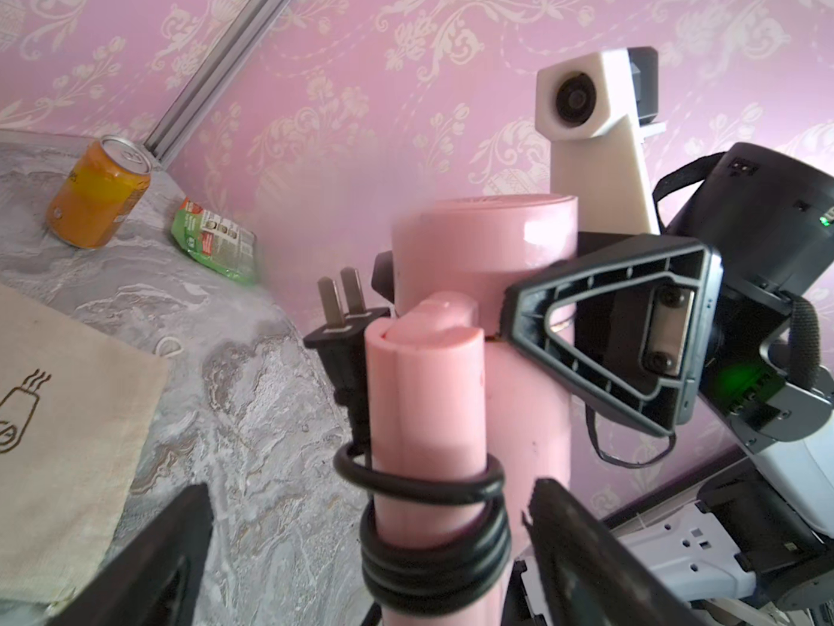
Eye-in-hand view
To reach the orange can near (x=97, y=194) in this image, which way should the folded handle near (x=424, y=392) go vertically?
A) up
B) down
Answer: A) up
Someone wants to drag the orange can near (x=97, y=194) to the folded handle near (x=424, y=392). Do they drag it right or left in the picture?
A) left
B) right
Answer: B) right
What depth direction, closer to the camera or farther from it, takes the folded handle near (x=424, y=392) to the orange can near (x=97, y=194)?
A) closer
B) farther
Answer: B) farther
